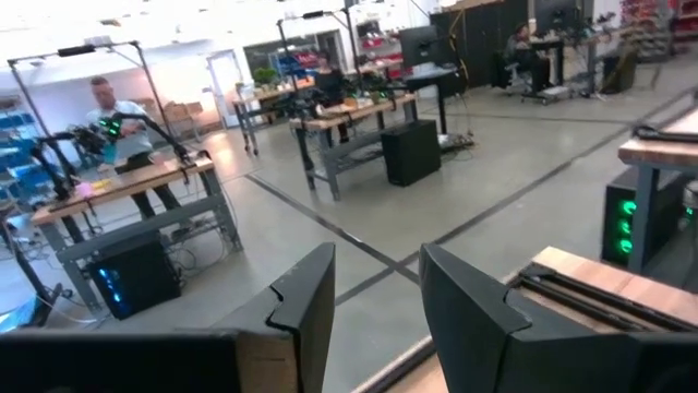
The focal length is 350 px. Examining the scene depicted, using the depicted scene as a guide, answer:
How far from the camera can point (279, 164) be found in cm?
502.9

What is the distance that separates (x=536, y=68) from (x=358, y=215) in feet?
13.414

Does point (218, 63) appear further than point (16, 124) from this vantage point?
Yes

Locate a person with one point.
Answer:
[111,109]

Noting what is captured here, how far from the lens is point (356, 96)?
11.961 feet

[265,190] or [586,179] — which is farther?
[265,190]

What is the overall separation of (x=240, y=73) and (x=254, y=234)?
359.2cm

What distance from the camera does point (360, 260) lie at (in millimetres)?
2490

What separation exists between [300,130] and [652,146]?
2922mm

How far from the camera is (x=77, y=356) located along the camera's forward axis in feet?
0.113

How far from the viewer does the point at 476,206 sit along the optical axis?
2849 mm

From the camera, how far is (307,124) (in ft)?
11.321

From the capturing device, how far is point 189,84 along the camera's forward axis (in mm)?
5572

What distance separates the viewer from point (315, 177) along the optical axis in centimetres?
375.4

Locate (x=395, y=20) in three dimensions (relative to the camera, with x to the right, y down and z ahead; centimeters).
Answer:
(68.3, -277.4, 544.9)

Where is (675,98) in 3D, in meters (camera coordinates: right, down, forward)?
(4.024, -1.244, 4.334)

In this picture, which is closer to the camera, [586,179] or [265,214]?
[586,179]

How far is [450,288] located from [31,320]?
3.258 meters
